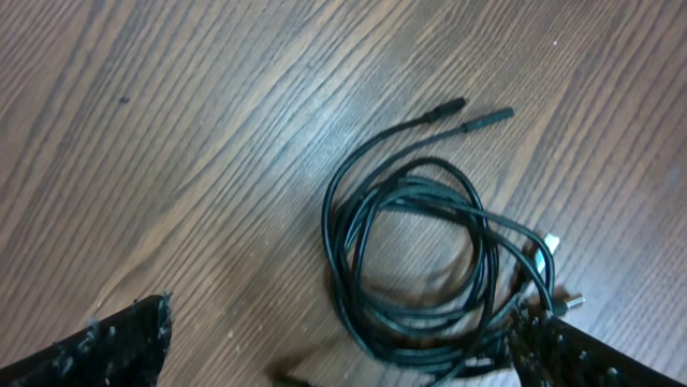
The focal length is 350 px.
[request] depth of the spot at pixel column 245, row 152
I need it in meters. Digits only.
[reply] 0.228
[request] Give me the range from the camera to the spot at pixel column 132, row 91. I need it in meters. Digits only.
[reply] 0.227
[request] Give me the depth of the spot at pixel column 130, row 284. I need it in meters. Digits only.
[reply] 0.228
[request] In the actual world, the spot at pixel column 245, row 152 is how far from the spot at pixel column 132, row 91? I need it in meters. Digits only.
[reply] 0.084
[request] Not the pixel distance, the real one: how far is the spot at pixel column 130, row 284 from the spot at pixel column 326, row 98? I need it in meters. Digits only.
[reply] 0.178
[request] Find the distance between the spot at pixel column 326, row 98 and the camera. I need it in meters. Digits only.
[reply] 0.229
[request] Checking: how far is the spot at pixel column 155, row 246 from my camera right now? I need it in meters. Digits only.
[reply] 0.228
